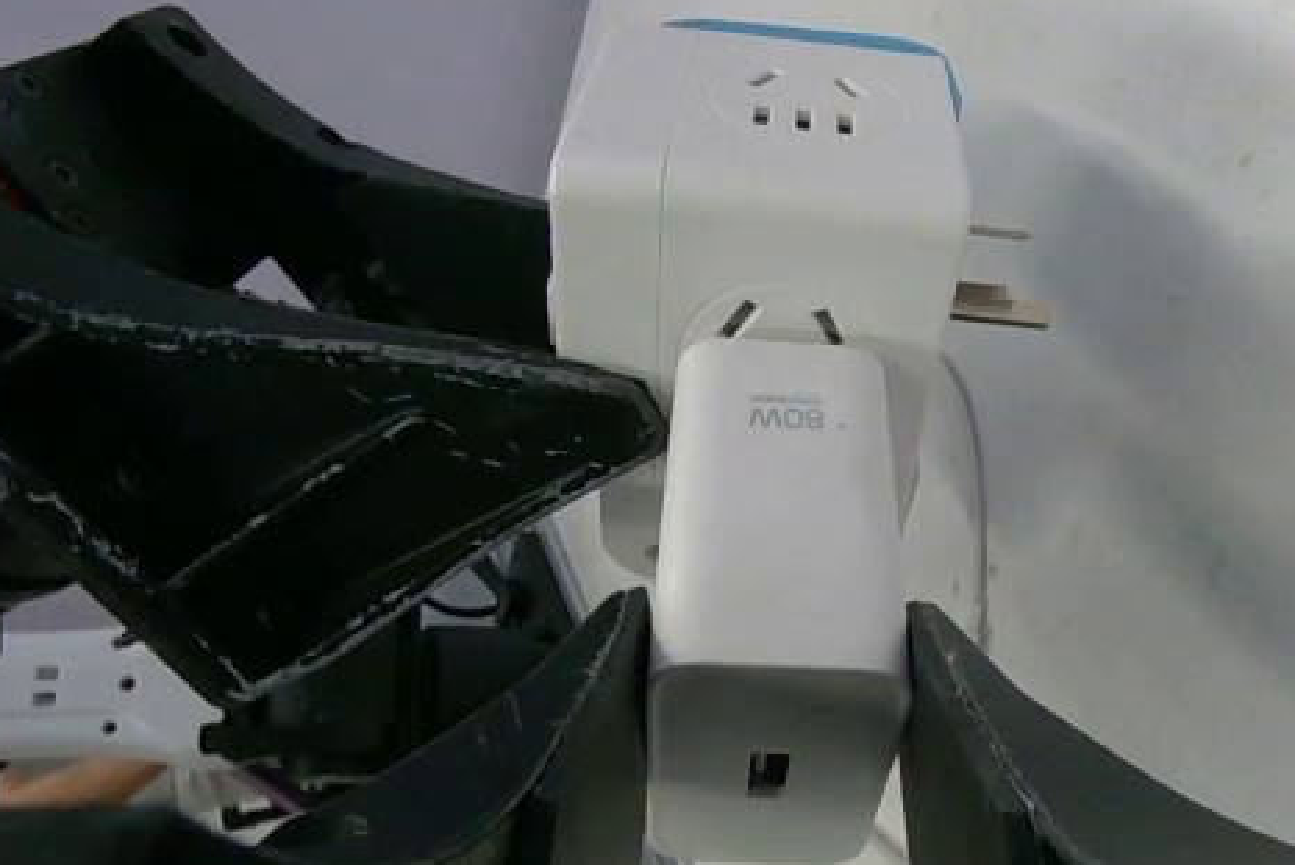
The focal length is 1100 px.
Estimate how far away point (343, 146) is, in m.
0.221
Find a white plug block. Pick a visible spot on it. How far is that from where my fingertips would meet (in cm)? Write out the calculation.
Where the fingertips would meet: at (779, 627), depth ≈ 14.9 cm
White plug block: at (782, 638), depth ≈ 12.4 cm
Forward = object depth - fingertip depth = 12.4 - 14.9 = -2.5 cm
Right of the fingertips ≈ 0.1 cm
Down from the fingertips ≈ -0.2 cm
Distance = sqrt(forward^2 + right^2 + down^2) = sqrt((-2.5)^2 + 0.1^2 + (-0.2)^2) = 2.5 cm
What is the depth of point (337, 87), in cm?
62.7
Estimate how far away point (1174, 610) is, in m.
0.226
